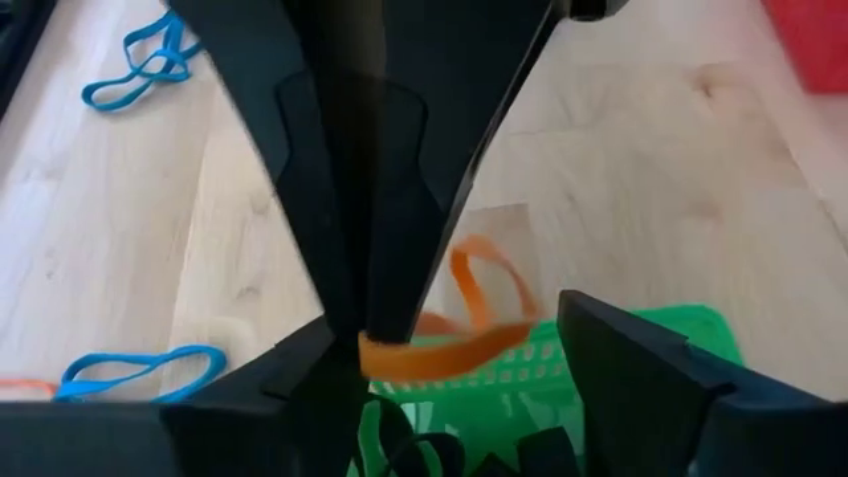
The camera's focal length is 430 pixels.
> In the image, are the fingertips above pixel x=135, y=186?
No.
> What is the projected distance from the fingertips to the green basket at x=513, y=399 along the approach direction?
41mm from the fingertips.
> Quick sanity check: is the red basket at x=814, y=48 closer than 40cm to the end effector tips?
Yes
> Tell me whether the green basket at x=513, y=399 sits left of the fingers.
No
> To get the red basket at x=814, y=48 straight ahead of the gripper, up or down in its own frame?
Go up.
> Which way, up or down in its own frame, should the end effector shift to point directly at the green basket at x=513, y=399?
Move the gripper down.
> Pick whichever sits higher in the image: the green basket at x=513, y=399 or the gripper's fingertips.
The gripper's fingertips are higher in the image.
